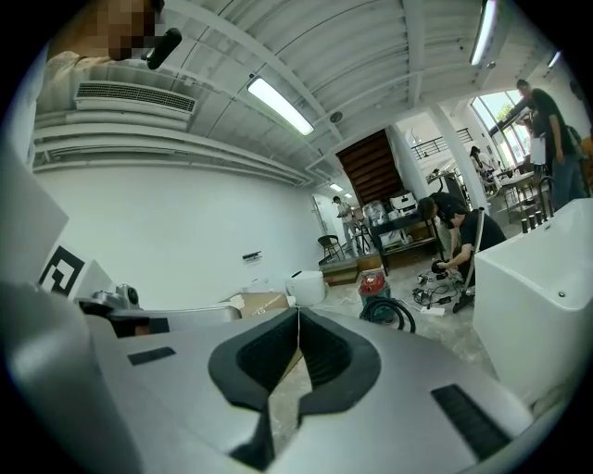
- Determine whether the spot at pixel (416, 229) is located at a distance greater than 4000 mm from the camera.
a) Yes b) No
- b
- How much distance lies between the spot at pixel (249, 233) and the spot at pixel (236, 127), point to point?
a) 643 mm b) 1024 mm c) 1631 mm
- c
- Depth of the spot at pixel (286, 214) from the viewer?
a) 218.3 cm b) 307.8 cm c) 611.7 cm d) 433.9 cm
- b
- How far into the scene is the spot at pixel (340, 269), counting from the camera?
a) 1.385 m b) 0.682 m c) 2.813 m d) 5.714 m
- c
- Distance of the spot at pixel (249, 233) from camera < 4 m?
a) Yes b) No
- a
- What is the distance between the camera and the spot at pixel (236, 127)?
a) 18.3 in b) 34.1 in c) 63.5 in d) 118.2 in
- c
